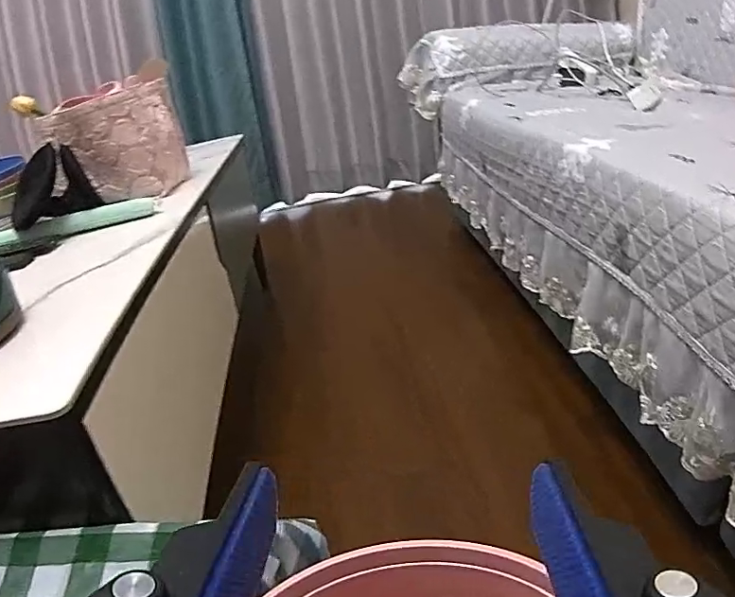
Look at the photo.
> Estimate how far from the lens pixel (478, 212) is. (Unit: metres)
1.313
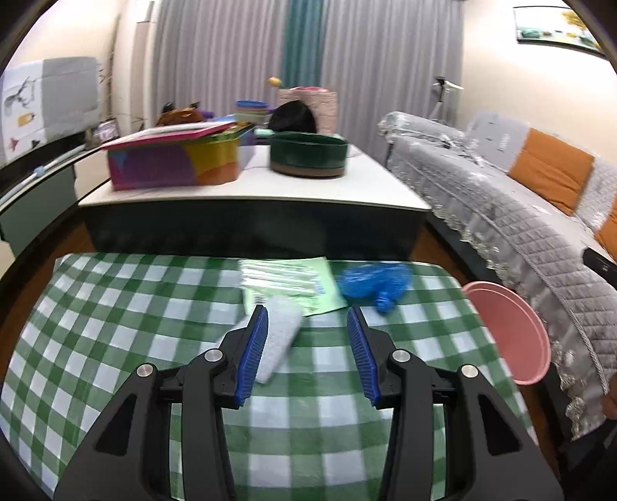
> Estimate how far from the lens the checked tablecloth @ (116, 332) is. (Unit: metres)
0.204
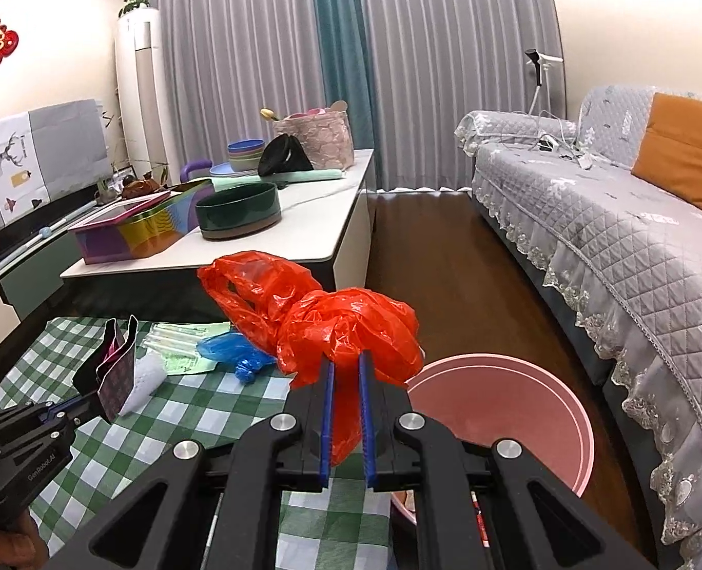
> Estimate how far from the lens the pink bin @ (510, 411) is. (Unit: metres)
0.374
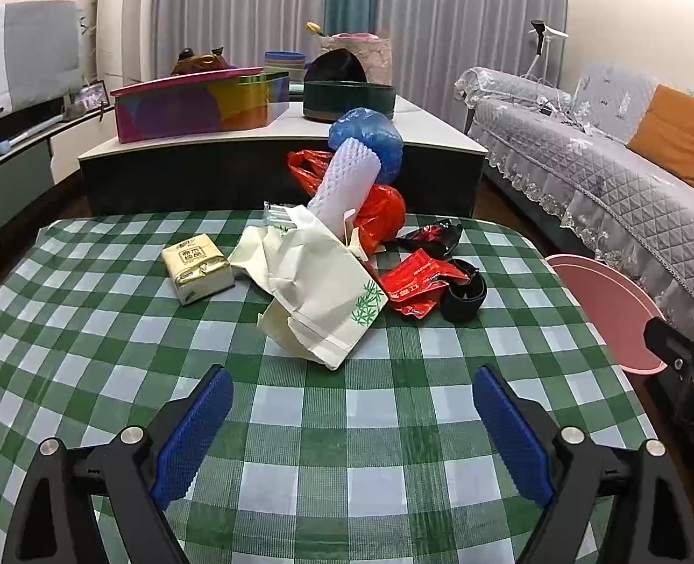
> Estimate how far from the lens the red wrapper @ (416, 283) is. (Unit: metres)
0.278
